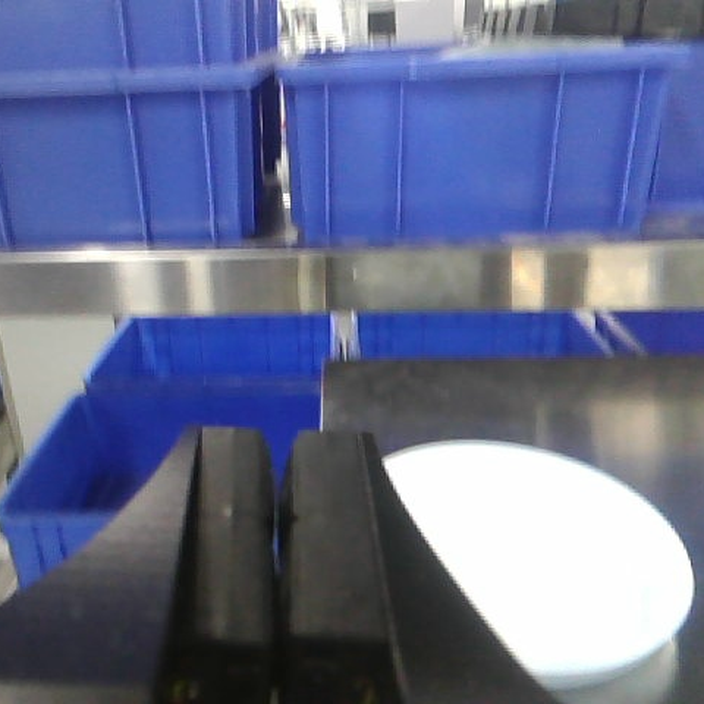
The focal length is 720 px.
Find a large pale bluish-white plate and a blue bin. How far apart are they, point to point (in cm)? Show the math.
Large pale bluish-white plate: at (569, 563), depth ≈ 40.4 cm
Blue bin: at (415, 145), depth ≈ 64.8 cm
Gap across the image ≈ 29.5 cm
Depth gap = 64.8 − 40.4 = 24.4 cm
Straight-line distance = √(gap across the image² + depth gap²) = √(29.5² + 24.4²) = 38.3 cm
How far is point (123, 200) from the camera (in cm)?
68.0
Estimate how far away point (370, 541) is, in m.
0.086
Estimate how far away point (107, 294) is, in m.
0.658
